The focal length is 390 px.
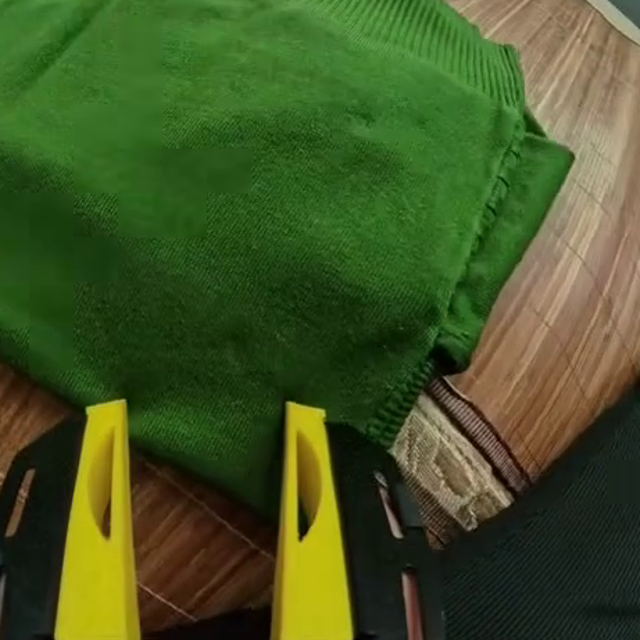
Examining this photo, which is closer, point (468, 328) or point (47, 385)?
point (47, 385)

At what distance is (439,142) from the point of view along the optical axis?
0.207 m

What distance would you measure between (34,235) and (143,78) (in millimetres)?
95

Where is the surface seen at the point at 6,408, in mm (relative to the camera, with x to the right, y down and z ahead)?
(-152, 37, 144)

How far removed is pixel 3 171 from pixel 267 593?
258mm

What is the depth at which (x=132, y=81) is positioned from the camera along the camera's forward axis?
165 mm

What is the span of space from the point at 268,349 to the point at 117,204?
92 mm

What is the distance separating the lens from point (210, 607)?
0.530ft

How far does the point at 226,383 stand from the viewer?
0.526 ft

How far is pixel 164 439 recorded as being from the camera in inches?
5.90

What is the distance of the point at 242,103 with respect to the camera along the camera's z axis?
174mm

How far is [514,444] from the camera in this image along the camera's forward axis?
0.693 feet

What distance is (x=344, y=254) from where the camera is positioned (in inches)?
6.87

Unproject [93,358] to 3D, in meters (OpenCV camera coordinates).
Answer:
(-0.097, 0.013, 0.149)

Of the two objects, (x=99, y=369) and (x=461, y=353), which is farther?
(x=461, y=353)

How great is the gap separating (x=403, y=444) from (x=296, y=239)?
0.364ft

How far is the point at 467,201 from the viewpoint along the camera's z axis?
20.4cm

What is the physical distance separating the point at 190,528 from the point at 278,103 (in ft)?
0.691

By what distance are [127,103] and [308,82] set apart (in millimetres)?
88

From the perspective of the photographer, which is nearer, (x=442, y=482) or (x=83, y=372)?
(x=83, y=372)

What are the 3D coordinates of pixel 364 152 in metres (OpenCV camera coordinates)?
(0.025, -0.081, 0.189)
